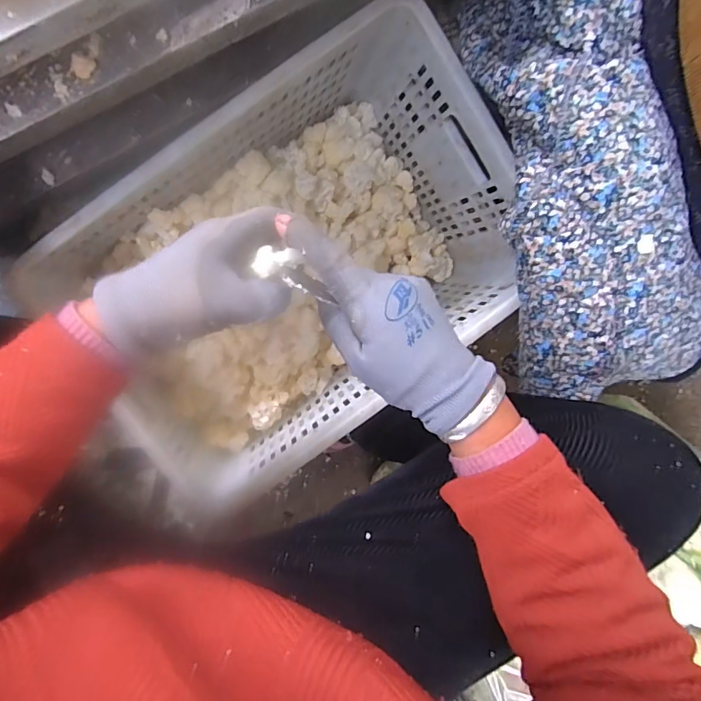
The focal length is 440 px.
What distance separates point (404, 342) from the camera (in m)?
0.279

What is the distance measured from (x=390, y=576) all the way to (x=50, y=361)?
0.968 feet

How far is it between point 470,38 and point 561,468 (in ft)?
1.321

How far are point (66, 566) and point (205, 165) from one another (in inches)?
16.60

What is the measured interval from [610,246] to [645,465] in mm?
186

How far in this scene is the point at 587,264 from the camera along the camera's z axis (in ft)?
1.334

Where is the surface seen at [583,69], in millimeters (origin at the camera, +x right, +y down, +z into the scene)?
(187, -230, 376)

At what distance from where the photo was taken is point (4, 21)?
0.231 m

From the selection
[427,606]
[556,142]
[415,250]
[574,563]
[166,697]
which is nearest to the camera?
[166,697]

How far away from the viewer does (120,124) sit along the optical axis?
0.431 metres

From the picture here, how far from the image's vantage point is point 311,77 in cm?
47.8

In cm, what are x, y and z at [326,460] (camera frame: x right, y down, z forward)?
(-4.9, 19.6, 78.7)

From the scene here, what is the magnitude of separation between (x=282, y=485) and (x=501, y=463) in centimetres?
56.4

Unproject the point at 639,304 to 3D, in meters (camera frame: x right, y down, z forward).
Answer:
(0.254, -0.042, 0.418)

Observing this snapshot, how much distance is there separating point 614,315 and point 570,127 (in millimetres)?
167

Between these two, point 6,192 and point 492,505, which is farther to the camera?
point 6,192

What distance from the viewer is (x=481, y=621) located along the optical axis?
1.171ft

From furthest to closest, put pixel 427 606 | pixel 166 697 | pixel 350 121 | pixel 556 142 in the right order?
1. pixel 350 121
2. pixel 556 142
3. pixel 427 606
4. pixel 166 697

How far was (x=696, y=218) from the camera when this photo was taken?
416mm

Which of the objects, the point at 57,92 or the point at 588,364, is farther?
the point at 588,364

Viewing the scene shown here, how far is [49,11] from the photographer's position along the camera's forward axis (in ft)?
0.767

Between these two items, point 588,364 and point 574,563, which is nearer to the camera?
point 574,563

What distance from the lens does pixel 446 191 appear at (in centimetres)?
63.3
